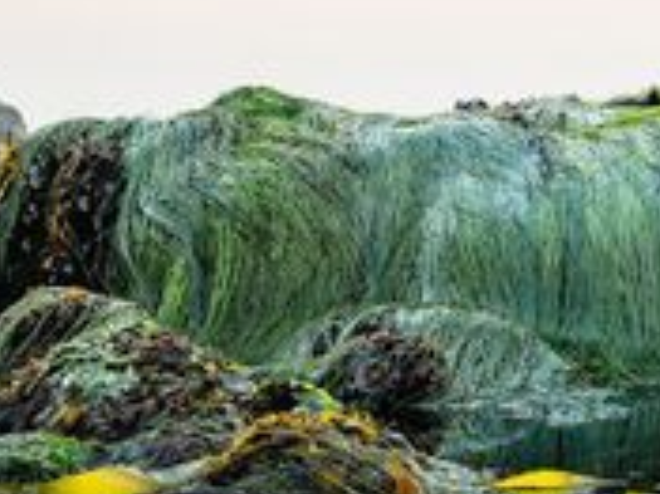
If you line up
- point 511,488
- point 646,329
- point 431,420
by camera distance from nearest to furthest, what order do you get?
1. point 511,488
2. point 431,420
3. point 646,329

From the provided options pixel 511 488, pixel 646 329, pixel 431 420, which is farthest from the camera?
pixel 646 329

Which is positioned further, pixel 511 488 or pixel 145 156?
pixel 145 156

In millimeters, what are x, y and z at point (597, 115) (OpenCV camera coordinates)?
(1341, -663, 8959)

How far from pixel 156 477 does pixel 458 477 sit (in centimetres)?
89

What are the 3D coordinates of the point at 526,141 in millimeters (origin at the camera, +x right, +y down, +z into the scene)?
(917, -495, 8404)

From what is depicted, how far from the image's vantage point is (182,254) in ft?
26.7

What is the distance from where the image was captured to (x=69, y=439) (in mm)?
4668

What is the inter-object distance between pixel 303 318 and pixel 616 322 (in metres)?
1.36

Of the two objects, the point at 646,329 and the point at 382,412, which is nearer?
the point at 382,412

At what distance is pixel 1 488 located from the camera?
12.8ft

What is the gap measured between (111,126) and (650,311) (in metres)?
2.82

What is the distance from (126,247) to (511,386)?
225 centimetres

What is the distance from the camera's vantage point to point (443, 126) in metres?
8.47

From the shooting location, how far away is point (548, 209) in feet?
26.3

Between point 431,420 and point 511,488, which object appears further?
point 431,420

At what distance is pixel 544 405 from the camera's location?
6.71 metres

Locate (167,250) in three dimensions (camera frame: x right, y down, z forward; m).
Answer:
(-0.71, 0.02, 8.20)

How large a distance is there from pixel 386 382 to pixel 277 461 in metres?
2.81

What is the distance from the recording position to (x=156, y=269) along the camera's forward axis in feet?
26.9

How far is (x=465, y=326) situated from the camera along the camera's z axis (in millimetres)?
7000

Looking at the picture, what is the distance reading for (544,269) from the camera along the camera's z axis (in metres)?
7.84

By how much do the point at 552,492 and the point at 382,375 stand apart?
211 centimetres
